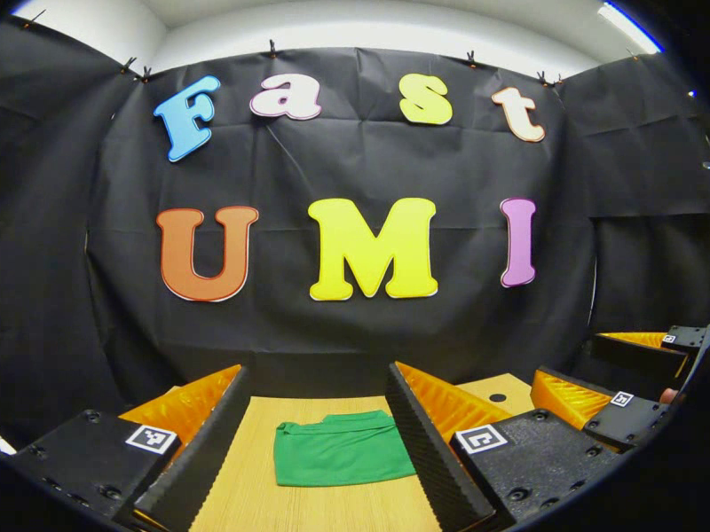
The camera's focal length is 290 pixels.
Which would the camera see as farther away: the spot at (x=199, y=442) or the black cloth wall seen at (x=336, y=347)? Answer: the black cloth wall seen at (x=336, y=347)
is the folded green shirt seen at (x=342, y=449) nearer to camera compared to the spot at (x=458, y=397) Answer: no
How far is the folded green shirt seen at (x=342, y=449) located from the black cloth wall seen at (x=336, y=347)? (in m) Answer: about 0.294 meters
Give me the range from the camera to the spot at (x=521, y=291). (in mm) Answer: about 717 millimeters
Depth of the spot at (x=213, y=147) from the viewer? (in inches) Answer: about 26.2 inches
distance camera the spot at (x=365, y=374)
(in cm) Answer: about 69.1 centimeters
